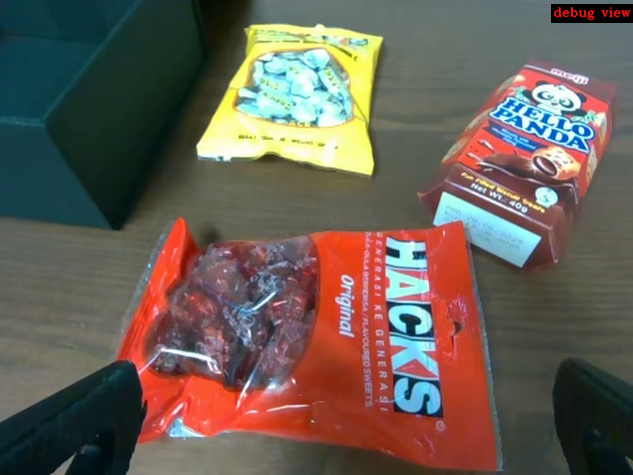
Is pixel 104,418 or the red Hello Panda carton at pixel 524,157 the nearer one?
Pixel 104,418.
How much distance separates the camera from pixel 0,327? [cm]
22.1 centimetres.
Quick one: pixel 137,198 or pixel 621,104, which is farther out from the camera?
Pixel 621,104.
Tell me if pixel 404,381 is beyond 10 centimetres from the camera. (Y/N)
Y.
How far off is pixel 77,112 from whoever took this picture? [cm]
20.8 centimetres.
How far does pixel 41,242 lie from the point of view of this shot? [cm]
25.0 centimetres.
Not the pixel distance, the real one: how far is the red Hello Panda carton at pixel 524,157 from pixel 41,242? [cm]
27.3 centimetres.
